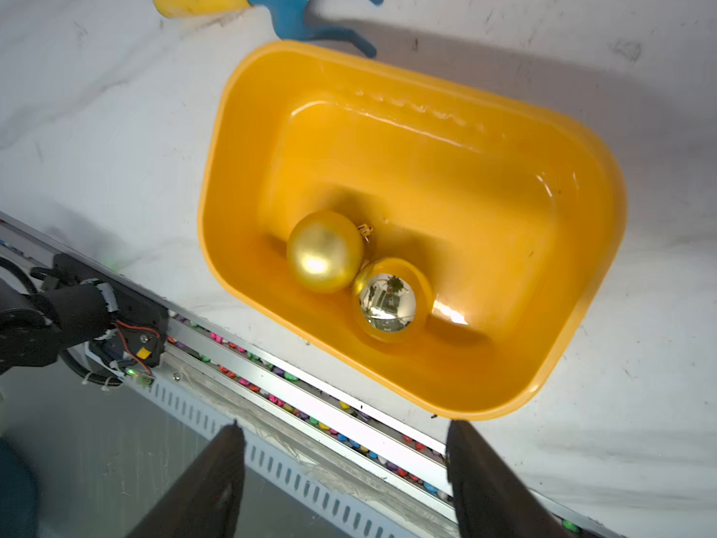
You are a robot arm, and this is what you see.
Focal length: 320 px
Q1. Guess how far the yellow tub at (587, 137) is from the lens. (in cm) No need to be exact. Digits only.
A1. 16

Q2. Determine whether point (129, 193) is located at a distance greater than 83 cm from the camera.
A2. no

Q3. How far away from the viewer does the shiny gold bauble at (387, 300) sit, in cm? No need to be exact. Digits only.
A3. 23

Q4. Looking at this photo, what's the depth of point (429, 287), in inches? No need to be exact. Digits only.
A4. 10

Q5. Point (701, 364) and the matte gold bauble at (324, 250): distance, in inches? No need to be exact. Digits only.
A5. 10

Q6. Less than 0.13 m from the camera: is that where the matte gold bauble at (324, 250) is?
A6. no

